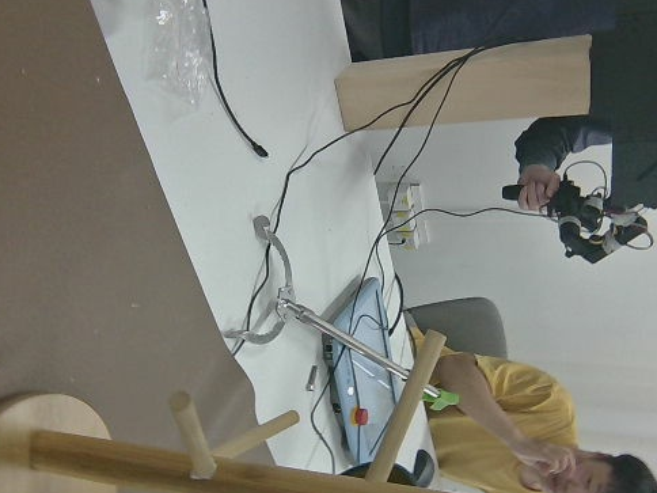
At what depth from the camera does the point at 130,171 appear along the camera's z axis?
0.48m

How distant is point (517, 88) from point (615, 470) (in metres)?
0.89

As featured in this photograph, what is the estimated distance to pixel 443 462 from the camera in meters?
1.57

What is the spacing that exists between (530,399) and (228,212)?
3.319ft

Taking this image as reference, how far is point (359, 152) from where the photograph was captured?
1198mm

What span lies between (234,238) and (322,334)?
303 mm

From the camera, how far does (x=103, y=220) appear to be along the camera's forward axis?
0.46 m

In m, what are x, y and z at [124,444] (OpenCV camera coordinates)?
(-0.118, 0.115, 0.362)

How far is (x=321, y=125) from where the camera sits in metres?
1.05

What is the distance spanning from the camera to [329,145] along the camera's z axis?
1.07 meters

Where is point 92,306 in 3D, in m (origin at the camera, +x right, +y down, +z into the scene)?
(-0.165, 0.042, 0.443)

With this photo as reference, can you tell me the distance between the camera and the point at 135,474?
34.7 cm

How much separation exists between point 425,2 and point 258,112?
25.81 inches

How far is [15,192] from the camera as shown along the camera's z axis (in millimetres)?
388

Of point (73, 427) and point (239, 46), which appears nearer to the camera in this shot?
point (73, 427)

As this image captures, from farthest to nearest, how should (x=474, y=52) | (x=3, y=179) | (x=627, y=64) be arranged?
(x=474, y=52) → (x=627, y=64) → (x=3, y=179)

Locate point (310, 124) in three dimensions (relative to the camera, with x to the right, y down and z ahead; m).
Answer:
(-0.029, -0.192, 1.008)

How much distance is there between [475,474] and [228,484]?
1.35 m

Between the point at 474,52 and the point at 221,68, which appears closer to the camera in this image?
the point at 221,68

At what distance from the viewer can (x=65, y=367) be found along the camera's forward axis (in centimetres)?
41.9

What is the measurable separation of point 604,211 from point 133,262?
0.86m

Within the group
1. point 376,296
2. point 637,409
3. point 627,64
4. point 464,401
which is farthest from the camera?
point 637,409

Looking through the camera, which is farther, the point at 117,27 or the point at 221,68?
the point at 221,68
